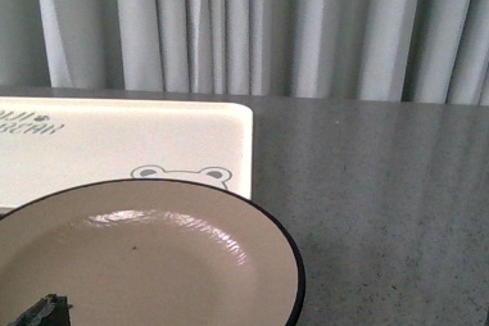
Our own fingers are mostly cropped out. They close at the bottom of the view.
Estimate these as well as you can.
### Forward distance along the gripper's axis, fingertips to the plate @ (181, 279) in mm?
190 millimeters

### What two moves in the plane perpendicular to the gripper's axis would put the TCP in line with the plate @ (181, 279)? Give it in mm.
38 millimeters left, 148 millimeters down

